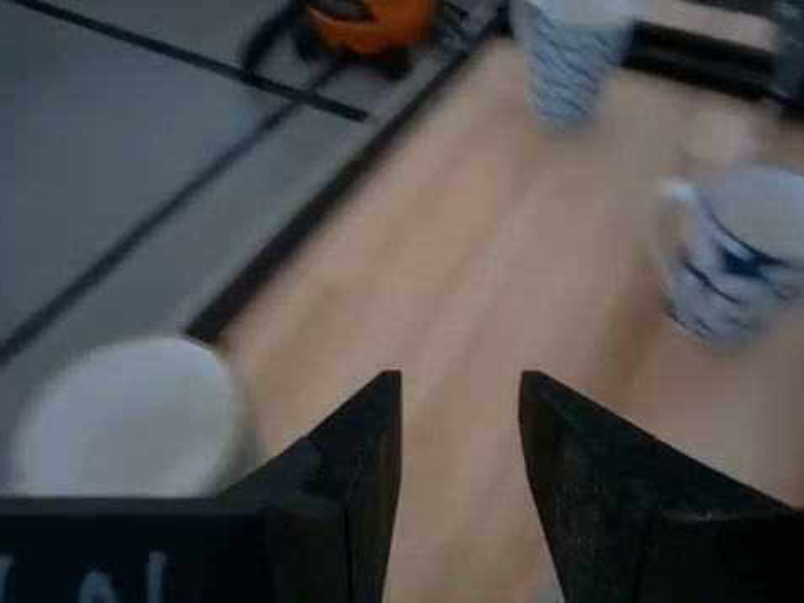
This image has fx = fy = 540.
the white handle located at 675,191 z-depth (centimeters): 34.5
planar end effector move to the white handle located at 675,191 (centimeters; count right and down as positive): [+15.2, -0.7]
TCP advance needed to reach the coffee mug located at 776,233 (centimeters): 21.1
